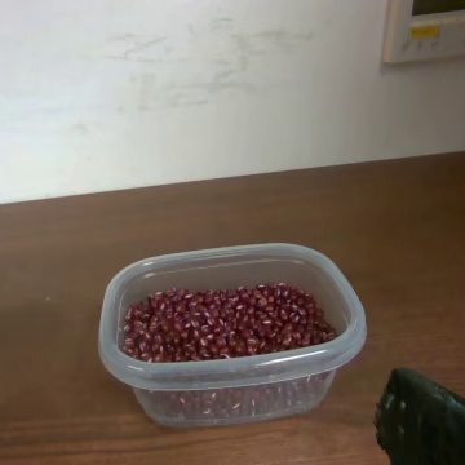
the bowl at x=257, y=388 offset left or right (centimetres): 4.2 to the right
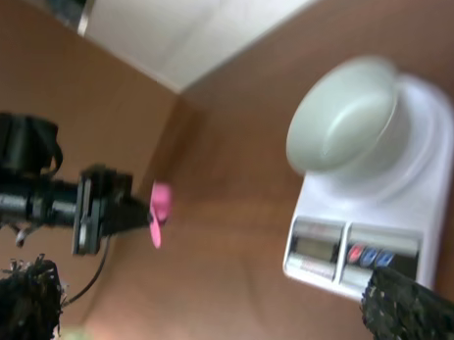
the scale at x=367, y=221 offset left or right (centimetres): 13.7 to the right
